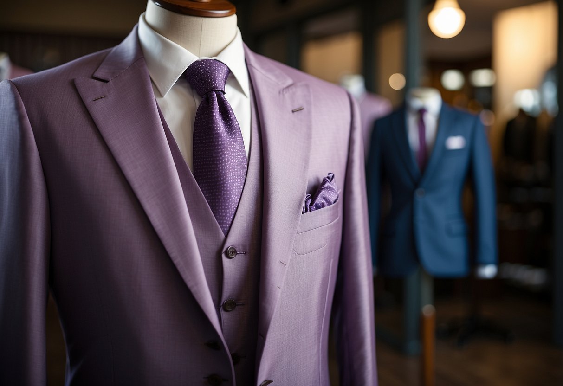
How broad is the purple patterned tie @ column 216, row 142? I'd put it at 2.7 inches.
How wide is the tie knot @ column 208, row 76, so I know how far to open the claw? Just about 1.9 inches.
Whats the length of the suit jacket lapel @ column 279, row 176 Somewhere around 17.0 inches.
